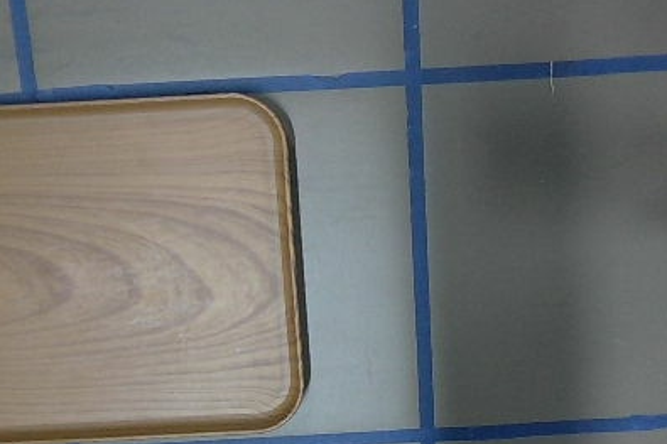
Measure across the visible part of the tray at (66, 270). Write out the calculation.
True size ≈ 22.4 cm
Opposite edges: (57, 105), (74, 439)
Size in pixels = √((74 - 57)² + (439 - 105)²) = 334 px
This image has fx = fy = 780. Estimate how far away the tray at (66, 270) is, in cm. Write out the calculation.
Distance = focal length · true size / size in pixels = 780 · 22.4 / 334 = 52.3 cm
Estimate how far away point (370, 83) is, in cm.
49.5
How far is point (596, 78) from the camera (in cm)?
49.6
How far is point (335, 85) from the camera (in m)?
0.495
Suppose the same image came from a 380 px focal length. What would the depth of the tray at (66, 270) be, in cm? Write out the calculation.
Distance = focal length · true size / size in pixels = 380 · 22.4 / 334 = 25.5 cm
